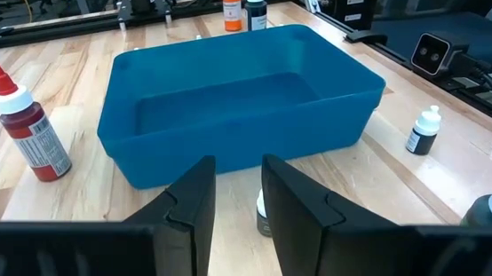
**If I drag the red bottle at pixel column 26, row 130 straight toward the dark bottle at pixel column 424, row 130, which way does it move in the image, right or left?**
Right

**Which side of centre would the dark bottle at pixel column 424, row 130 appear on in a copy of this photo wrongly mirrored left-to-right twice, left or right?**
Right

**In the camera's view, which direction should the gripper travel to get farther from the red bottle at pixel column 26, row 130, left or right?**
Right

